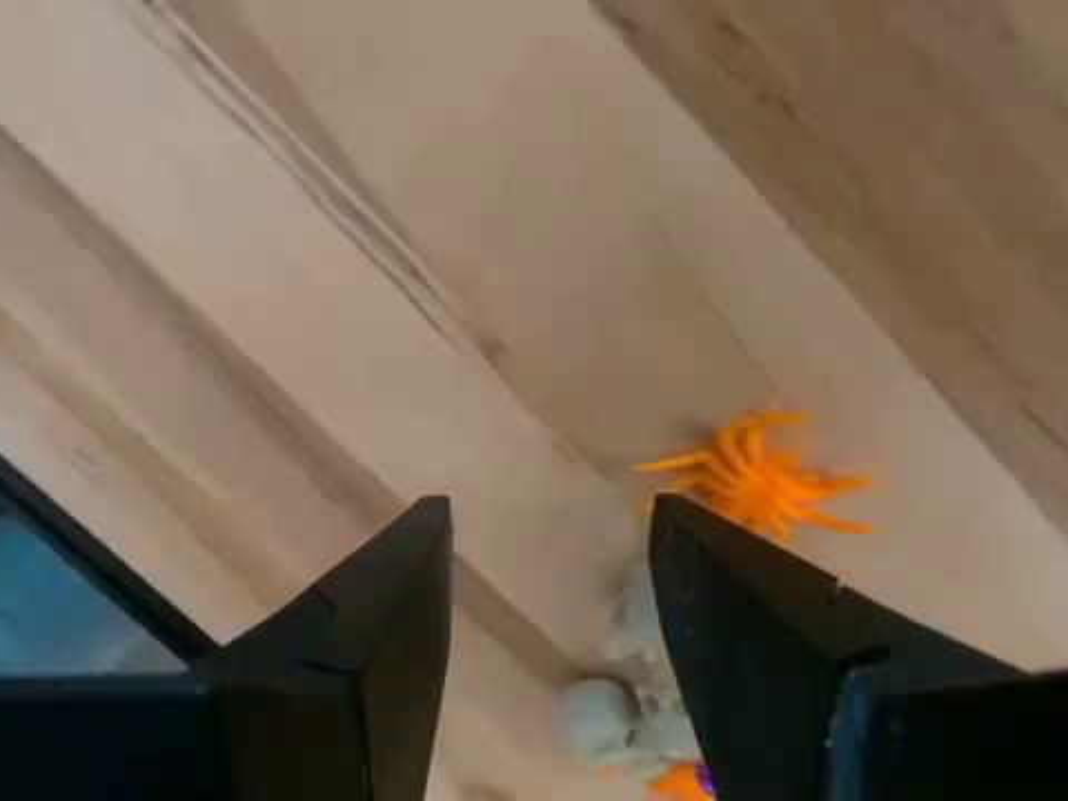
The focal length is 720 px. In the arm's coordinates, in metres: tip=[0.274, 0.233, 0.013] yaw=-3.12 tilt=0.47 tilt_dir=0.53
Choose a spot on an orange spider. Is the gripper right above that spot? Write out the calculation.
Orange spider: at (762, 472)
Spot straight below the gripper: (597, 458)
Gap right in the picture ≈ 0.026 m
Gap up in the picture ≈ 0.004 m
Picture right, in the arm's axes = (cos(yaw), sin(yaw)) = (cos(-3.12), sin(-3.12)) = (-1.000, -0.022)
Picture up, in the arm's axes = (-sin(yaw), cos(yaw)) = (0.022, -1.000)
Move = gap right · picture right + gap up · picture up = 0.026 · (-1.000, -0.022) + 0.004 · (0.022, -1.000) = (-0.026, -0.005) m
New position = tip + move = (0.274, 0.233) + (-0.026, -0.005) = (0.248, 0.228) m
Distance to move = √((-0.026)² + (-0.005)²) = 0.026 m
Lined up (within 0.02 m)? 0.026 ≥ 0.02, so no
